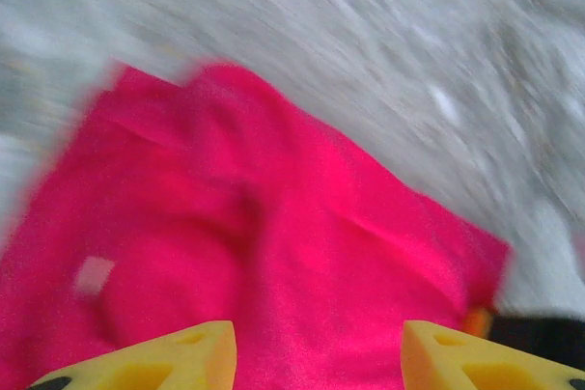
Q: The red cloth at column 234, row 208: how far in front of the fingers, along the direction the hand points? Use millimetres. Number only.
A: 127
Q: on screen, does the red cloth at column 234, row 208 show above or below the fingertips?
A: above
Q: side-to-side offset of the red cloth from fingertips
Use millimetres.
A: 48 to the left
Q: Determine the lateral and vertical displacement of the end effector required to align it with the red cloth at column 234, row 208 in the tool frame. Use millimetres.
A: 48 to the left / 28 down
